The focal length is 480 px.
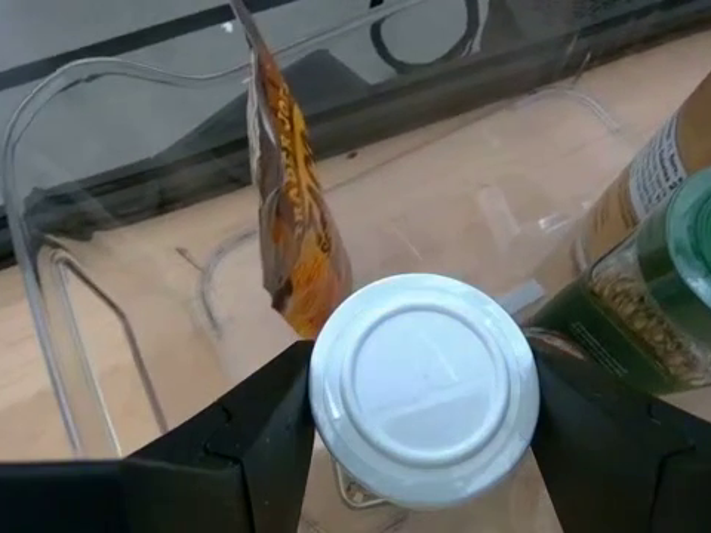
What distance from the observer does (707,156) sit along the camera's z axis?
12.9cm

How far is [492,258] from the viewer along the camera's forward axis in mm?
223

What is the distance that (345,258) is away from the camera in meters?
0.21

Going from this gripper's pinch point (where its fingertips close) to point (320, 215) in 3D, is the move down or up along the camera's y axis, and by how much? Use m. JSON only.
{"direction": "up", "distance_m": 0.036}

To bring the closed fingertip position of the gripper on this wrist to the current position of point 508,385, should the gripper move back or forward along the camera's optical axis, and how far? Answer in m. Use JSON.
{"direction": "back", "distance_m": 0.020}

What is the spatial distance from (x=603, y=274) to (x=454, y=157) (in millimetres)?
129

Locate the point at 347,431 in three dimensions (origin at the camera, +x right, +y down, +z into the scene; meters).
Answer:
(-0.001, 0.030, 0.087)

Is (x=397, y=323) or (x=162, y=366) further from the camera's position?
(x=162, y=366)

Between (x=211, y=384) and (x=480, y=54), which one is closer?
(x=211, y=384)

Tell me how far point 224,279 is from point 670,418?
0.19 m

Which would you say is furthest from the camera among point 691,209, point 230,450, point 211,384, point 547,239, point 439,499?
point 547,239

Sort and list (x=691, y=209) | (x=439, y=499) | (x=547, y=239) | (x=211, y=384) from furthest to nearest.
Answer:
(x=547, y=239)
(x=211, y=384)
(x=691, y=209)
(x=439, y=499)

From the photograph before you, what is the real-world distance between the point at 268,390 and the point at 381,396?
2.1cm

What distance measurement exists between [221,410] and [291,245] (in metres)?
0.06

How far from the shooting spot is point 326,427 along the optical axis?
0.09 m

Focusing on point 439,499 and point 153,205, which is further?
point 153,205

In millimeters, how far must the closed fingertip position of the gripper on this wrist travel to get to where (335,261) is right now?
71

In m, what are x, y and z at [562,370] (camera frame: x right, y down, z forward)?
(0.037, 0.019, 0.085)

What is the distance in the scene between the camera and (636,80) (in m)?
0.26

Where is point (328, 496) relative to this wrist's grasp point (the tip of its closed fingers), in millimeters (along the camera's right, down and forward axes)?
(-24, 70, 77)

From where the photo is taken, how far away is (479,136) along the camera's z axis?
24.9 centimetres

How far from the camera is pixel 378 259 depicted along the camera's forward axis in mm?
224

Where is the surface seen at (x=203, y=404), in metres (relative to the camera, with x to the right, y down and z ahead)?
(-0.063, 0.058, 0.202)

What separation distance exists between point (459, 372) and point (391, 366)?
0.01 m

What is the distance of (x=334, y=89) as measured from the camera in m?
0.24

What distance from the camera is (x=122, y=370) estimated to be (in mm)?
208
